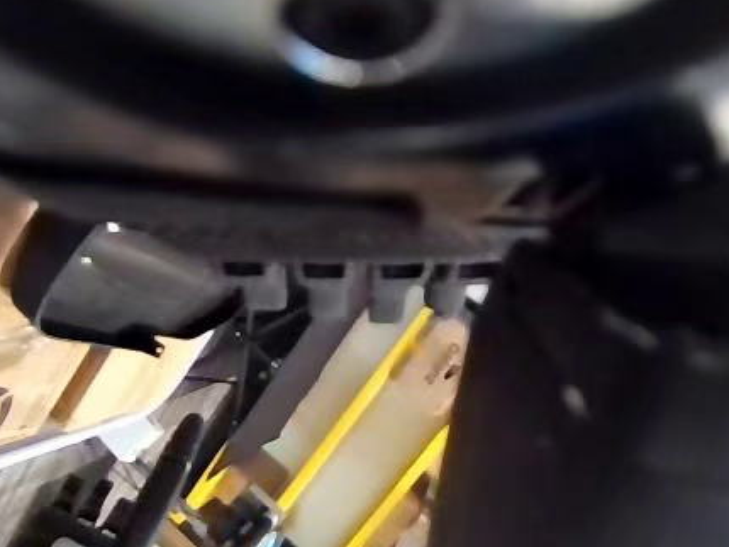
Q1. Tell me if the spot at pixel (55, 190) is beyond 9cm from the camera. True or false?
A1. False.

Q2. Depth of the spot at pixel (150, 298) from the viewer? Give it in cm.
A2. 48.3cm.

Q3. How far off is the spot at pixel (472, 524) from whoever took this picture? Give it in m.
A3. 0.059m.

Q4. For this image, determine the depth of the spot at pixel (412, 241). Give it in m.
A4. 0.074m.

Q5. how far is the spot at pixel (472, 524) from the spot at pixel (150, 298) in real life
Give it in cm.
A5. 47.7cm.

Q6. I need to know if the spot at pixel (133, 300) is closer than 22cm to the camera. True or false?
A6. False.

